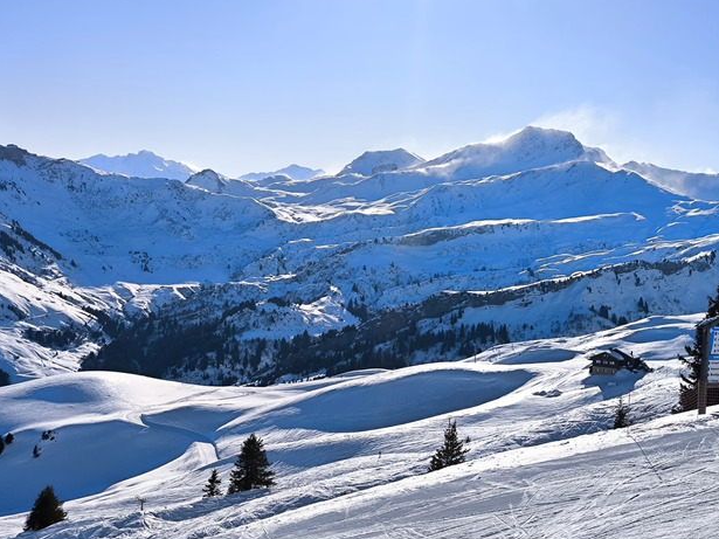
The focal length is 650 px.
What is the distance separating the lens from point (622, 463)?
19.6 m

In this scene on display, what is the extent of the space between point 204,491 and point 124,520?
1889 cm

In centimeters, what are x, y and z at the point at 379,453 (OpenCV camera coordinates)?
(159, 1478, 5270)

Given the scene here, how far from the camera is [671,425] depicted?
920 inches

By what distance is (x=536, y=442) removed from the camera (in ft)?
108

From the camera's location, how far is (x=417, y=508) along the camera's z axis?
736 inches

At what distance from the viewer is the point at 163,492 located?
156 ft

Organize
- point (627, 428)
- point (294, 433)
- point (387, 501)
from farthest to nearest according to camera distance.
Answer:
1. point (294, 433)
2. point (627, 428)
3. point (387, 501)

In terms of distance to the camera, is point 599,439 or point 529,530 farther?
point 599,439

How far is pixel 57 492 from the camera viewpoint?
224 ft

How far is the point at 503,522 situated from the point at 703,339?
41.2 feet

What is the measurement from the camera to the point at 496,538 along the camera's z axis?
15.5 metres

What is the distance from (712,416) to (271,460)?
43.2 m

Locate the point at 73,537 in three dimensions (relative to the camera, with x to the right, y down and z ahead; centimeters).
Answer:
(-1002, 937, 2287)

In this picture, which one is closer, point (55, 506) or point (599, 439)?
point (599, 439)

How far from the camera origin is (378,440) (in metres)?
57.1

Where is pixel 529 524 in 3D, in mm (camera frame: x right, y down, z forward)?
(4143, 6234, 16092)

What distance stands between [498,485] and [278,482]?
1229 inches

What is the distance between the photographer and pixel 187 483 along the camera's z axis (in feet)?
186

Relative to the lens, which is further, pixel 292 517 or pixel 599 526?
pixel 292 517

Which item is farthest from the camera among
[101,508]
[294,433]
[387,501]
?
[294,433]

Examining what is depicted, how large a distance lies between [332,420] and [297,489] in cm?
5223

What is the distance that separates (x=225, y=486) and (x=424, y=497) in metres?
35.6
